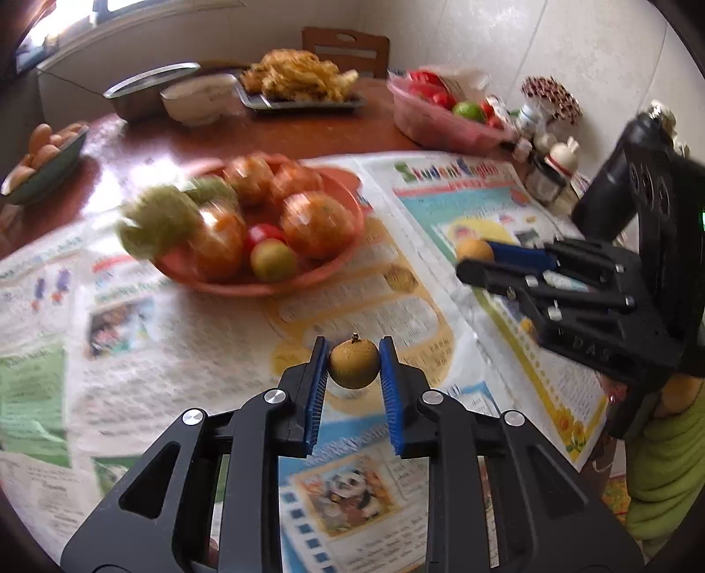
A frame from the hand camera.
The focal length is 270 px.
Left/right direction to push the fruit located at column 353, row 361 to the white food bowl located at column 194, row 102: left.
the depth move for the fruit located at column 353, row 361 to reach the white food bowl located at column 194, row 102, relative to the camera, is farther
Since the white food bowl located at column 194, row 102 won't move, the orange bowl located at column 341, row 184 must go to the left in the image to meet it.
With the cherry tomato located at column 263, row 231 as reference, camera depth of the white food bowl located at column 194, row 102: farther.
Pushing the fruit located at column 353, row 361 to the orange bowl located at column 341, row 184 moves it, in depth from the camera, farther
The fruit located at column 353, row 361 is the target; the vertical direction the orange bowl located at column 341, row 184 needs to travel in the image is down.
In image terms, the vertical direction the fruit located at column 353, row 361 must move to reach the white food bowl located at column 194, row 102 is up.
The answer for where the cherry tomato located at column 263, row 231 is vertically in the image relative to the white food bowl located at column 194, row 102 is down.
